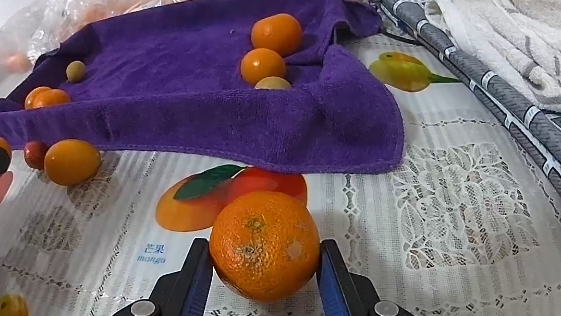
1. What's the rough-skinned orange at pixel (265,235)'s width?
approximately 3.8 centimetres
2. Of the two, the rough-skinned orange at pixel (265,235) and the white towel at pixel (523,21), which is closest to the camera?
the rough-skinned orange
